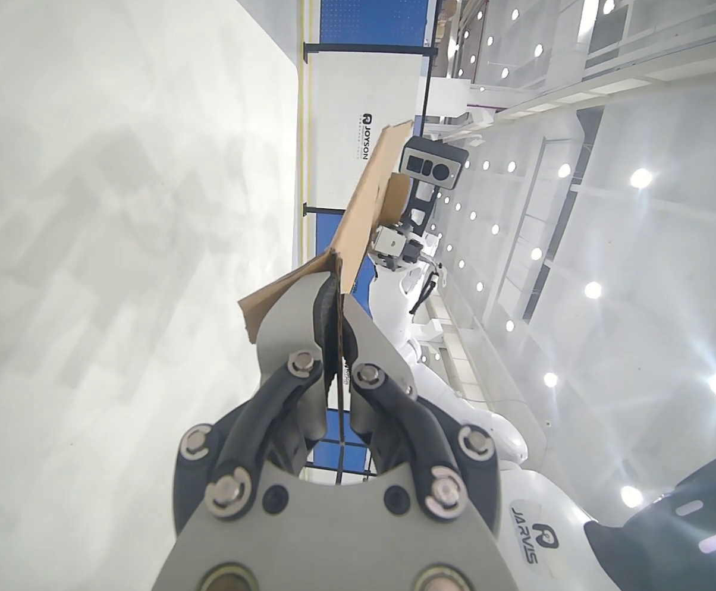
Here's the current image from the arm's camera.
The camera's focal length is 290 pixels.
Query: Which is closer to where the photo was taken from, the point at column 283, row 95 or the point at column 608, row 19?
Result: The point at column 283, row 95
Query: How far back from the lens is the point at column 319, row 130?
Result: Around 2.76 metres
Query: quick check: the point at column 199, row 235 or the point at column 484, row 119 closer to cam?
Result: The point at column 199, row 235
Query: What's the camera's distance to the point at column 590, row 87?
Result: Around 3.41 metres
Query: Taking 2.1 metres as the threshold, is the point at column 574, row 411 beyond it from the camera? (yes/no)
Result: Yes
